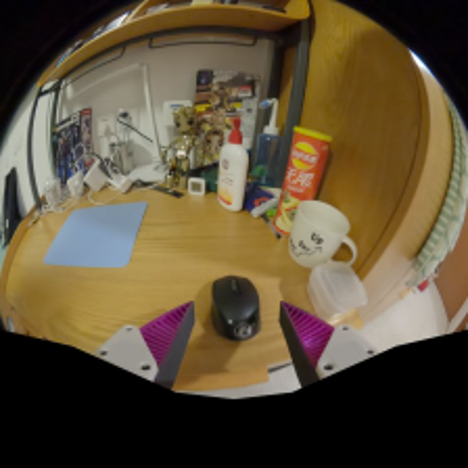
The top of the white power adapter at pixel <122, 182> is 1.7 inches above the table.
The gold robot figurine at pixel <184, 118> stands 8.4 inches high.
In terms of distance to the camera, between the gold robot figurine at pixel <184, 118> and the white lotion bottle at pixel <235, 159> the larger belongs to the gold robot figurine.
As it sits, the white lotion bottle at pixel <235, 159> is 6.2 inches tall.
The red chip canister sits 9.9 inches from the camera.
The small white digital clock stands 1.6 inches high.
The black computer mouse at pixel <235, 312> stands 1.5 inches high.
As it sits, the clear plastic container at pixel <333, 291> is 1.8 inches tall.
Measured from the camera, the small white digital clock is 17.7 inches away.
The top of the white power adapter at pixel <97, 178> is 3.7 inches above the table.
